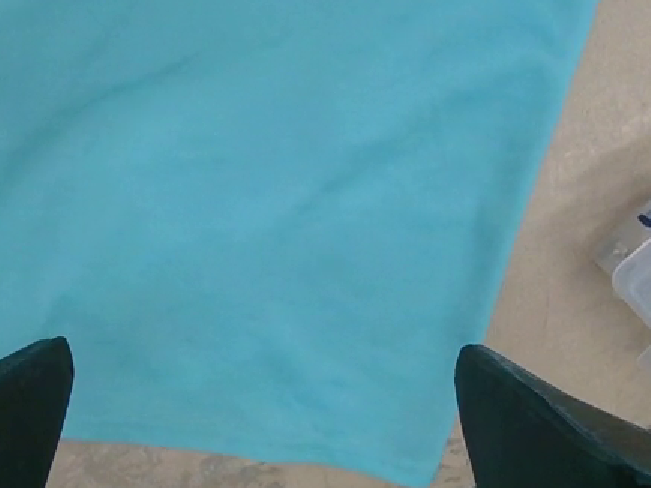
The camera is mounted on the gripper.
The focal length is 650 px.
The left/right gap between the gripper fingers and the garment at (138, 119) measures 0.06 m to the left.
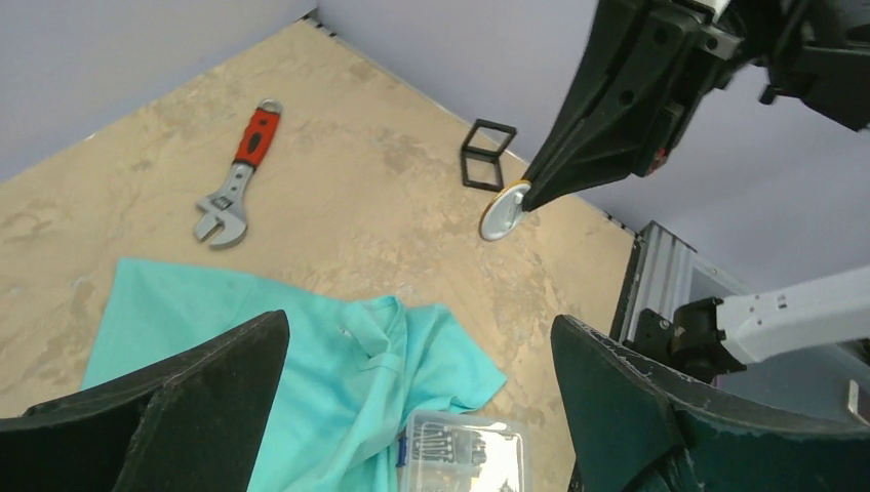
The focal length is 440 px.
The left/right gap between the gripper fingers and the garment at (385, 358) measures 0.05 m to the left.
